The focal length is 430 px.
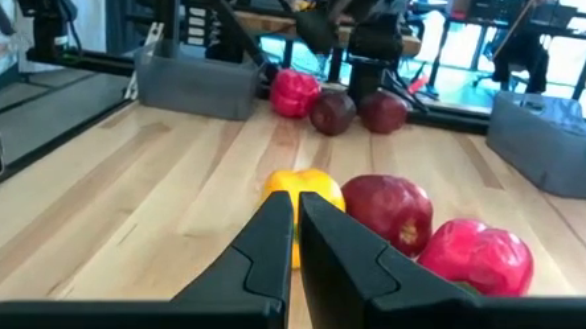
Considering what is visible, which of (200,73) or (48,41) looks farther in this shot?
(48,41)

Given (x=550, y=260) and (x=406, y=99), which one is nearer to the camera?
(x=550, y=260)

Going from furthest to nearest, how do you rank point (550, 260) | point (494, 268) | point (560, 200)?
point (560, 200)
point (550, 260)
point (494, 268)

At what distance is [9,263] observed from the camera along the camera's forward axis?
314 mm

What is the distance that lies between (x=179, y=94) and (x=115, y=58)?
0.269 meters

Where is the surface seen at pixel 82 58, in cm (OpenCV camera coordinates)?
(-40.5, -20.3, 79.2)

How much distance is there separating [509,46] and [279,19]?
7.684ft

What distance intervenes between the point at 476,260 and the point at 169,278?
0.721 feet

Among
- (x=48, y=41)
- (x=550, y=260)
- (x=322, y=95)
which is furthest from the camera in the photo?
(x=48, y=41)

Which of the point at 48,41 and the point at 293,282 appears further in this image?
the point at 48,41

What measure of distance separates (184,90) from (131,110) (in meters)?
0.085

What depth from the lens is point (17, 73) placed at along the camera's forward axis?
2.755m

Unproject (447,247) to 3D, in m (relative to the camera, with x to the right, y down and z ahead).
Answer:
(0.106, 0.057, 0.309)

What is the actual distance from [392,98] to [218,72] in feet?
0.895

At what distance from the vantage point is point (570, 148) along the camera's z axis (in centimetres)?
53.5

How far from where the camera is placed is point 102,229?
369 millimetres

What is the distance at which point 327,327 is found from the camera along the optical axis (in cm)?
8.2

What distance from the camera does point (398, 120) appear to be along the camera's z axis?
68.7 centimetres

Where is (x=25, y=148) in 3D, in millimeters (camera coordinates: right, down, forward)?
(-305, -18, 468)

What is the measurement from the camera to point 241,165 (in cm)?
51.8

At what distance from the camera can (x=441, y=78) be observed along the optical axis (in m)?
4.043

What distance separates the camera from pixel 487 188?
0.561m

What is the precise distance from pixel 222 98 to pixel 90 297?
1.278 feet
